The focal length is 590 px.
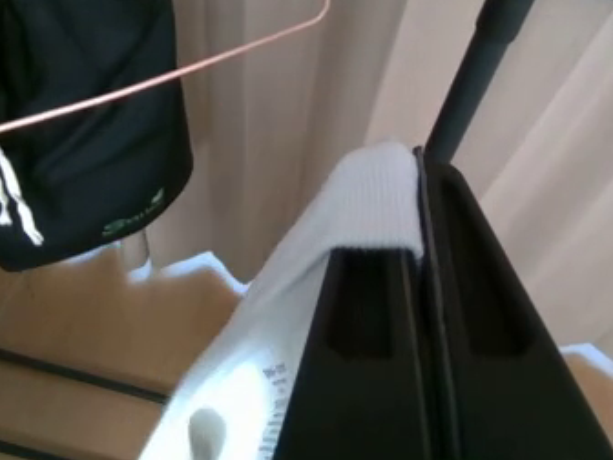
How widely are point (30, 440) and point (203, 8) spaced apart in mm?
881

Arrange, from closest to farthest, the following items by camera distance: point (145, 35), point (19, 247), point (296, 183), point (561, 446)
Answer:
point (561, 446), point (145, 35), point (19, 247), point (296, 183)

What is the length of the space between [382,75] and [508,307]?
2.541ft

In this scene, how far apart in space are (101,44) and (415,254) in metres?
0.476

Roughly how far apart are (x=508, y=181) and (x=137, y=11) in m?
0.682

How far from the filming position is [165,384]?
4.191 feet

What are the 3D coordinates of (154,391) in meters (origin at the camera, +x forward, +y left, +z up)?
(1.261, 0.307, -0.326)

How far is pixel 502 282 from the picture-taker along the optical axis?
0.094 meters

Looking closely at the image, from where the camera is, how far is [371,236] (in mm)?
103

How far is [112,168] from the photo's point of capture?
0.646m

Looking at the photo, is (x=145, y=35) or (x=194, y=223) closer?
(x=145, y=35)

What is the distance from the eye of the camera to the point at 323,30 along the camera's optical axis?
0.862 meters

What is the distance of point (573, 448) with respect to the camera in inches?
2.79

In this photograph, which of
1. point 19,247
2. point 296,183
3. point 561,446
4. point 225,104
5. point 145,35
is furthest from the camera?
point 296,183

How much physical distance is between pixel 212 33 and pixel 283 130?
214 millimetres

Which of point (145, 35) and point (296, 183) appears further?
point (296, 183)

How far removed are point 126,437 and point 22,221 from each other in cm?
73.9

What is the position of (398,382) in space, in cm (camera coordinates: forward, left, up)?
(8.2, -1.3, -2.1)

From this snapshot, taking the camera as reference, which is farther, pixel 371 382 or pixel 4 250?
pixel 4 250

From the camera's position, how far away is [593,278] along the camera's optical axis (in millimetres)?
1115

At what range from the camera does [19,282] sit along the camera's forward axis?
135.6cm

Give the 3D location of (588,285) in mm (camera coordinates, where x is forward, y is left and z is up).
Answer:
(1141, -561, -110)

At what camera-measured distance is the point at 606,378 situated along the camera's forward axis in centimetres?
136.9
